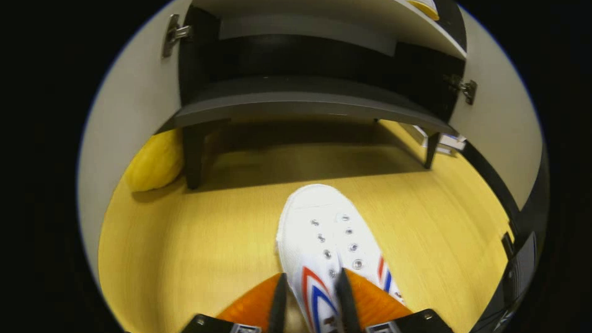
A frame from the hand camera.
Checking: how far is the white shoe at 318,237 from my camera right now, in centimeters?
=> roughly 15.1 cm
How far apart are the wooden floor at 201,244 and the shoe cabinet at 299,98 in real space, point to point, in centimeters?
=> roughly 19.1 cm
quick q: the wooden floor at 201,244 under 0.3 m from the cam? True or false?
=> true
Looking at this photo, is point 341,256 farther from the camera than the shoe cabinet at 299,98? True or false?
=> false
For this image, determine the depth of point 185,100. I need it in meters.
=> roughly 0.182 m
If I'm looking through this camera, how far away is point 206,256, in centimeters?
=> roughly 16.0 cm
